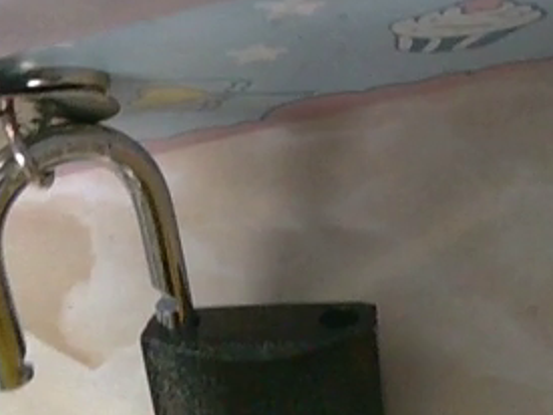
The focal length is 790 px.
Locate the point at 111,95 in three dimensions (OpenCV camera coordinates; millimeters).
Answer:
(-19, -13, 92)

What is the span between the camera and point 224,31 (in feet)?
0.24

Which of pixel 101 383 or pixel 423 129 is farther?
pixel 101 383

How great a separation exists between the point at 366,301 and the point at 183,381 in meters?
0.03

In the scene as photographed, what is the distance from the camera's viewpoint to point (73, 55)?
7.4cm

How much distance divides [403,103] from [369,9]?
0.05m

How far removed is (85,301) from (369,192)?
5.5 centimetres

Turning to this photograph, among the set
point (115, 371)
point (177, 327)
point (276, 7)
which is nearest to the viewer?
point (276, 7)

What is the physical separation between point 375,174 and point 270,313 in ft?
0.09

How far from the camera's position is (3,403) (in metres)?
0.15

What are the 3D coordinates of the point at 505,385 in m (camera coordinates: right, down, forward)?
(0.033, 0.025, 0.111)

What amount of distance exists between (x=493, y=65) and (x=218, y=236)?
0.170 feet

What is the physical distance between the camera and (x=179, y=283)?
0.11 metres

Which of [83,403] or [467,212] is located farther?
[83,403]

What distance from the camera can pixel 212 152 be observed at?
0.13 m

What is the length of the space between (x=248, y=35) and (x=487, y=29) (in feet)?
0.09

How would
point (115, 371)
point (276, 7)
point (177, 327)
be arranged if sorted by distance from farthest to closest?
point (115, 371) > point (177, 327) > point (276, 7)

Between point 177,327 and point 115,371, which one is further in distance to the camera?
point 115,371

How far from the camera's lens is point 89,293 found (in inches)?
5.58

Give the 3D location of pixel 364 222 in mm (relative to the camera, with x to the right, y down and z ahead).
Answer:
(14, 2, 120)

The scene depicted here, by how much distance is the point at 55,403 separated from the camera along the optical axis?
14.4 cm

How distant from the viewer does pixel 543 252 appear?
0.11 metres

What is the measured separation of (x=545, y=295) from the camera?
10.9 cm
